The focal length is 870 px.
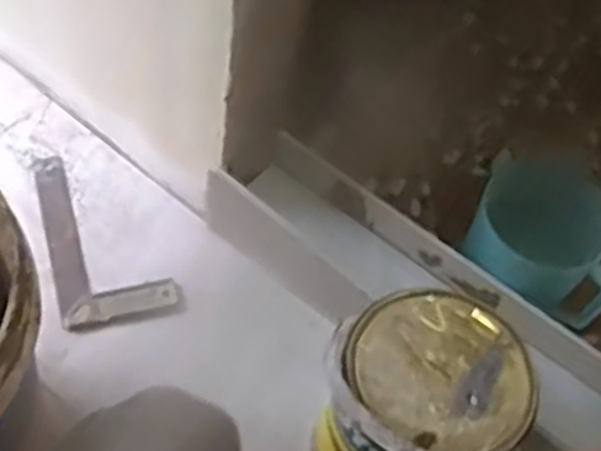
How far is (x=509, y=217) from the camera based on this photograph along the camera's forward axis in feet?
3.005

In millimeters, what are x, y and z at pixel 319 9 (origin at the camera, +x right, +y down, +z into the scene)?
(23, -273, 1119)

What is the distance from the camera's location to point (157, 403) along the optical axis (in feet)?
2.081

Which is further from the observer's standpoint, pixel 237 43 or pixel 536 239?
pixel 536 239

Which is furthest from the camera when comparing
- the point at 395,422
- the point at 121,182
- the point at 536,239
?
the point at 121,182

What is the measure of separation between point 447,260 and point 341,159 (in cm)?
23.0

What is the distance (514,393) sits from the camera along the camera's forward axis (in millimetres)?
719

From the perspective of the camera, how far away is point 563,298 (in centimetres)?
91.2

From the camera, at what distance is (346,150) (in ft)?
3.644

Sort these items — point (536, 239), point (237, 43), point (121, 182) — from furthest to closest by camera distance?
1. point (121, 182)
2. point (536, 239)
3. point (237, 43)

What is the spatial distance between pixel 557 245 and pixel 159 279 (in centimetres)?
43.4

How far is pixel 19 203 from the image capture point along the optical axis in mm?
1020

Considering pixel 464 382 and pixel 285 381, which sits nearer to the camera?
pixel 464 382

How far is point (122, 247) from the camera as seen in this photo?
1.002 m

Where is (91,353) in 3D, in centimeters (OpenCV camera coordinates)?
(-22.6, 13.8, 92.1)

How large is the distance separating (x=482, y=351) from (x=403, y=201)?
363 mm

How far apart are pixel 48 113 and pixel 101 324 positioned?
0.315 m

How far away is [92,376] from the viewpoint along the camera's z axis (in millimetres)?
912

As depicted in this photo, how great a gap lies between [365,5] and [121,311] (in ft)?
1.682

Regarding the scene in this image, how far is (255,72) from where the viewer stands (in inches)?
33.18

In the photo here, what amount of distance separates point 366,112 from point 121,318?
0.410m

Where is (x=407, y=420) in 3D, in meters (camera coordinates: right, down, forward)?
(0.085, 0.156, 0.691)
